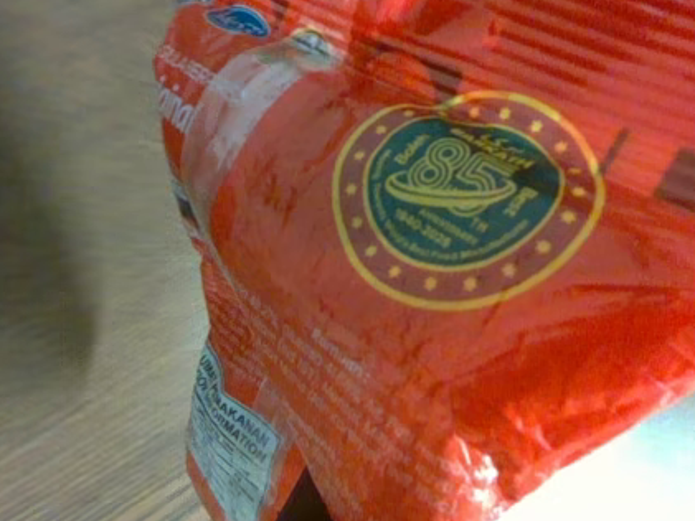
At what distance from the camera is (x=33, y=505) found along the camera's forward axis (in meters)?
0.183

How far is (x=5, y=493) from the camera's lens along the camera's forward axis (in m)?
0.179

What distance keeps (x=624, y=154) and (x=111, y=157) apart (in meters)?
0.165

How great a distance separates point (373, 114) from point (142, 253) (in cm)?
13.3

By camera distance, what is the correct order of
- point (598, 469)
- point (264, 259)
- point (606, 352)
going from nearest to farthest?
point (606, 352)
point (264, 259)
point (598, 469)

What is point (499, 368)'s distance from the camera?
0.061 metres

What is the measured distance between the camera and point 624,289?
6.2 centimetres

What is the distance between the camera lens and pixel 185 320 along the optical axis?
0.199 m

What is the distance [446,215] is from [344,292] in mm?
17

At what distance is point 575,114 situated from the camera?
70 mm

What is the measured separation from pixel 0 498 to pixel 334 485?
6.56 inches

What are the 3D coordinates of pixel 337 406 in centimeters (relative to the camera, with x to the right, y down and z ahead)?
(-0.1, 1.9, 6.9)

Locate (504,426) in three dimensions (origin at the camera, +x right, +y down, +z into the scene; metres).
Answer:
(0.018, 0.019, 0.059)

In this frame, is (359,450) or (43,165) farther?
(43,165)

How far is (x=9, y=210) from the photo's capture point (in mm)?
173

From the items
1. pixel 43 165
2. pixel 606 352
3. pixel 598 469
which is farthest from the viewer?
pixel 598 469

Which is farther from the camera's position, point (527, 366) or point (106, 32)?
point (106, 32)

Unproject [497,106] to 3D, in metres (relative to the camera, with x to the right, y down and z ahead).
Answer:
(0.022, -0.022, 0.076)

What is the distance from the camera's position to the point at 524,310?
0.063 metres

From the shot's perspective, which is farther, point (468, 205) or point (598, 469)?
point (598, 469)

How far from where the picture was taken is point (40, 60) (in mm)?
173

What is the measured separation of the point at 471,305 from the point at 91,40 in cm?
16.8

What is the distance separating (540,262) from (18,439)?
0.185 m
